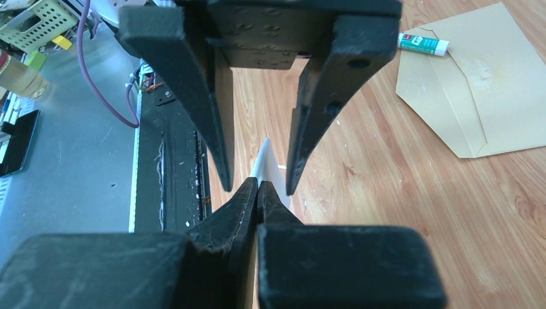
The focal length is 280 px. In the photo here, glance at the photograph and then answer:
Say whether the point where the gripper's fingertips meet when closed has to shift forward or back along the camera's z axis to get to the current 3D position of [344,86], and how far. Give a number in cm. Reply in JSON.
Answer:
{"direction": "back", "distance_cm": 4.2}

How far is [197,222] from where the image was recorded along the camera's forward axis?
40.8 cm

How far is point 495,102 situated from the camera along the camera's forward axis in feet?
1.090

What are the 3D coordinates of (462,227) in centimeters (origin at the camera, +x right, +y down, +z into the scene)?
(20.7, 8.0, 29.5)

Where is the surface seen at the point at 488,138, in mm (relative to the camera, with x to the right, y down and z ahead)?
(254, -17, 319)

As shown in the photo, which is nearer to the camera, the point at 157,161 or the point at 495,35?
the point at 495,35

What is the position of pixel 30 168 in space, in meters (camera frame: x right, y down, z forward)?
(-0.523, 0.035, 0.596)

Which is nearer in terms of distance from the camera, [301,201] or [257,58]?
[257,58]

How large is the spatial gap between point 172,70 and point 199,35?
1.6 centimetres

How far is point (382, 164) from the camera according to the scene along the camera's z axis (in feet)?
1.149

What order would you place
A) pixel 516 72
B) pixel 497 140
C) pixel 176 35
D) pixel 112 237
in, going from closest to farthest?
pixel 112 237 → pixel 176 35 → pixel 497 140 → pixel 516 72

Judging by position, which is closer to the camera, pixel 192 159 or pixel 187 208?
pixel 187 208

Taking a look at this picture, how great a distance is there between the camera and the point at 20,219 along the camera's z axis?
541 millimetres

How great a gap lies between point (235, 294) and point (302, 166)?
9.8 centimetres

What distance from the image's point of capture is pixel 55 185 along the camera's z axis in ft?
1.792

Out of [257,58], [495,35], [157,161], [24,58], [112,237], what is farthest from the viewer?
[24,58]

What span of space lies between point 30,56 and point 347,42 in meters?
1.020

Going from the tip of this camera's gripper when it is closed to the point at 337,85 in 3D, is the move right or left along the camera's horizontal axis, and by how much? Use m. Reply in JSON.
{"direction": "right", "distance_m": 0.032}

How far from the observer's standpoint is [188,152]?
46.6cm

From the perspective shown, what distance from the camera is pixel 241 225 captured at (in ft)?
0.276

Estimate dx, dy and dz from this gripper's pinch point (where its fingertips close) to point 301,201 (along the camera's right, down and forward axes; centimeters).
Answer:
(4.8, 4.7, 21.7)

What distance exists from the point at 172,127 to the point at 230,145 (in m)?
0.378

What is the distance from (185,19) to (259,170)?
10.5 cm

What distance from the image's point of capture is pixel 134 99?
22.44 inches

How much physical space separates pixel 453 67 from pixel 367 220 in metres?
0.237

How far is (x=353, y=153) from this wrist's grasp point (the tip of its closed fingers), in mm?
250

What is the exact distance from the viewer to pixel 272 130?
42.8 centimetres
